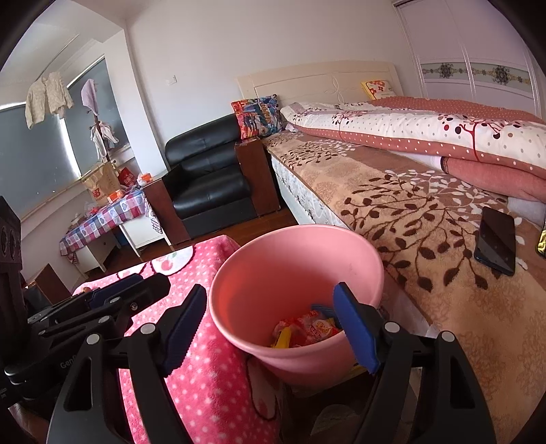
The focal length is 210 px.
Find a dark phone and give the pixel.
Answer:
(497,241)

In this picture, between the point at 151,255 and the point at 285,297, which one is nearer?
the point at 285,297

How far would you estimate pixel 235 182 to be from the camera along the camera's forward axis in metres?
1.371

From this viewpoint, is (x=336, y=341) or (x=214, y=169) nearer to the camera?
(x=336, y=341)

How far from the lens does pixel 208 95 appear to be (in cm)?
160.4

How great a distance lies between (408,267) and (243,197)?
1.263 meters

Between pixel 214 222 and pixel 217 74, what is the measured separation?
1.406 m

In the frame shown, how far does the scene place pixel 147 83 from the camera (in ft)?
4.666

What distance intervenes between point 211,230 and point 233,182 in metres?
0.392

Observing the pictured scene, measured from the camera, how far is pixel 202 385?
17.5cm

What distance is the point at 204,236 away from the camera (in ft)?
4.989

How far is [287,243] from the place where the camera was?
0.348 m

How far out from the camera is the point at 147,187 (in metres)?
1.277

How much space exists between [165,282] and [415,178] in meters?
0.486

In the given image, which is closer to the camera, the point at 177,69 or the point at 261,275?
the point at 261,275

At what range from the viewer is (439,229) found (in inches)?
9.63

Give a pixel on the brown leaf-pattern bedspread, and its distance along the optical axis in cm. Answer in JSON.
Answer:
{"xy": [427, 222], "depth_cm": 26.8}

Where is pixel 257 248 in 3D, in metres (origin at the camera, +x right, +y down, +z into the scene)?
(-0.023, 0.027, 0.340)

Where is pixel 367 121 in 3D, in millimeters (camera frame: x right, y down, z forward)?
(322, -369, 580)
